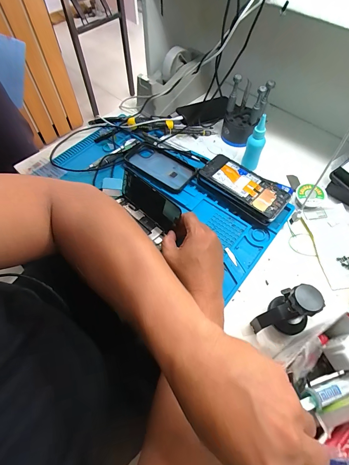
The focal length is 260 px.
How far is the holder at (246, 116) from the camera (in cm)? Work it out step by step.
Edge pixels: (248, 80), (232, 146)
True size ≈ 14.7 cm
Apparent size = √((248 - 232)² + (146 - 80)²) = 68 px
Depth = focal length × true size / apparent size = 260 × 14.7 / 68 = 56.2 cm
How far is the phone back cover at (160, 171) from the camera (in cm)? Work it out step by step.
Edge pixels: (132, 149), (187, 183)
True size ≈ 13.9 cm
Apparent size = √((187 - 132)² + (183 - 149)²) = 65 px
Depth = focal length × true size / apparent size = 260 × 13.9 / 65 = 55.6 cm
